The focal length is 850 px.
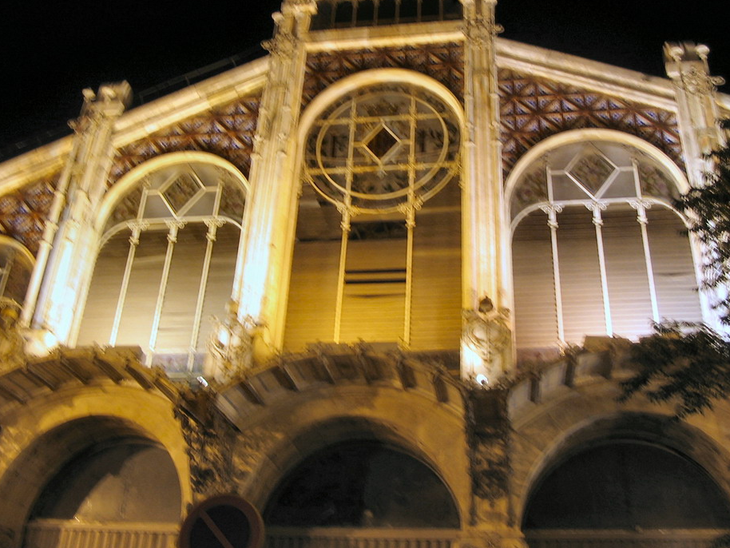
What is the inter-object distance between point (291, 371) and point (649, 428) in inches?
252

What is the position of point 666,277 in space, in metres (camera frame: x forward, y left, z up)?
(16.76, -5.98, -0.07)

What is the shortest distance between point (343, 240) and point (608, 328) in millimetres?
5699

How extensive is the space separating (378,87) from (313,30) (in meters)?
2.56

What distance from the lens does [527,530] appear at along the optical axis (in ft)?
47.8

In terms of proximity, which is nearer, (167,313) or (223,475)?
(223,475)

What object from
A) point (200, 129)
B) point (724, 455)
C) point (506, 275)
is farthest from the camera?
point (200, 129)

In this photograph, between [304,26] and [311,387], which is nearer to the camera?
[311,387]

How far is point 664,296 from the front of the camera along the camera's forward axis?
16.6 meters

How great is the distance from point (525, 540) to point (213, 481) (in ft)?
17.7

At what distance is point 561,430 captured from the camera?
564 inches

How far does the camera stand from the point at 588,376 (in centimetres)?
1449

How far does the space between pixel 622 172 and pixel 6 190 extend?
47.0 ft

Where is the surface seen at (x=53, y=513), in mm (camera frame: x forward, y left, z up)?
(16210, 5874, -4516)

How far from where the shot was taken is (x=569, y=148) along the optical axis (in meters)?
18.8

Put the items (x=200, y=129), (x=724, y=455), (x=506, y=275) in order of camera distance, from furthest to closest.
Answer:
1. (x=200, y=129)
2. (x=506, y=275)
3. (x=724, y=455)

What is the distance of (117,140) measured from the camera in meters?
20.5

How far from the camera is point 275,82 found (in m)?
20.1

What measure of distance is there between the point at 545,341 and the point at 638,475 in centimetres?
297

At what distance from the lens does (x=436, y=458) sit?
46.9 feet

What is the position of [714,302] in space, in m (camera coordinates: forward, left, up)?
(15.81, -6.55, -0.53)

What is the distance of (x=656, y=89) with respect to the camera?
62.3 ft
